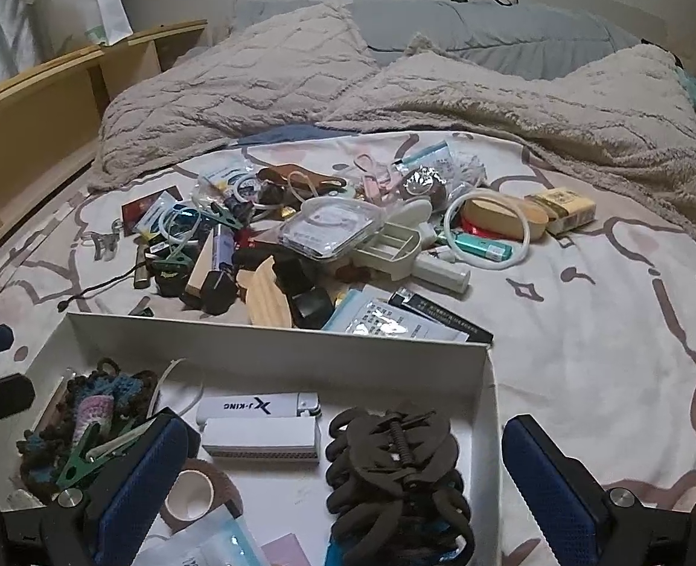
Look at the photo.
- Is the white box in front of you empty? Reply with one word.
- No
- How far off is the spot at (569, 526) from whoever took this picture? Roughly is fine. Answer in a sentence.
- The camera is separated from the spot at (569, 526) by 0.06 m.
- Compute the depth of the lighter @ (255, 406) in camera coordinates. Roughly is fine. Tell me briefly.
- The depth of the lighter @ (255, 406) is 0.21 m.
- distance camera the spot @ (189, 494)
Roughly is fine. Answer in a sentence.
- The range from the camera to the spot @ (189, 494) is 0.15 m.
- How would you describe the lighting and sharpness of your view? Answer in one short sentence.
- The indoor lighting is somewhat dim, and the image is a little soft and grainy.
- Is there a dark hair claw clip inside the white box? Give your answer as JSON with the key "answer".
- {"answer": "yes"}
